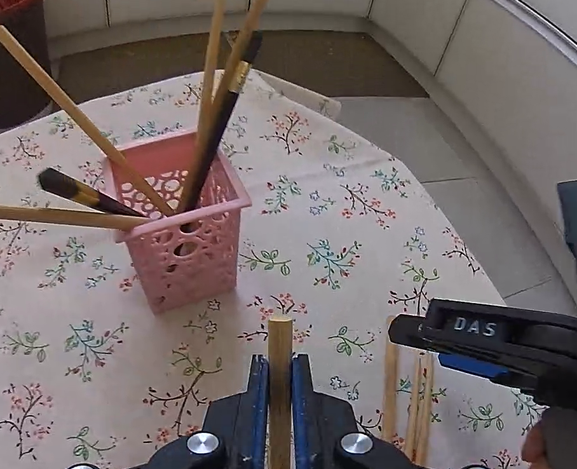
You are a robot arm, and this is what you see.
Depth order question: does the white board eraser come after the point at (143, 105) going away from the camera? This photo doesn't show any white board eraser.
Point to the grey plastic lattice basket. I don't see any grey plastic lattice basket in this image.
